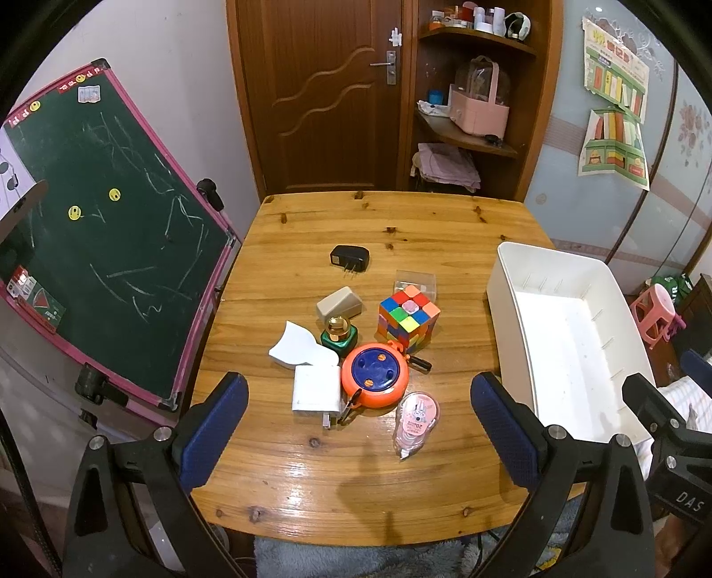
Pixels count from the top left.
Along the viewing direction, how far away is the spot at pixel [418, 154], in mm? About 1193 mm
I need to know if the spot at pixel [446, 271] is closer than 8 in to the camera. No
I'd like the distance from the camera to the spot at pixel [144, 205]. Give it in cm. About 43.7 cm
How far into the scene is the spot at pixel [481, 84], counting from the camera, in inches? About 27.0 in
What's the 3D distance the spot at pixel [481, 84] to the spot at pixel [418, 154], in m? About 0.533 m
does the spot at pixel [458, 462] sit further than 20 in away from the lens No
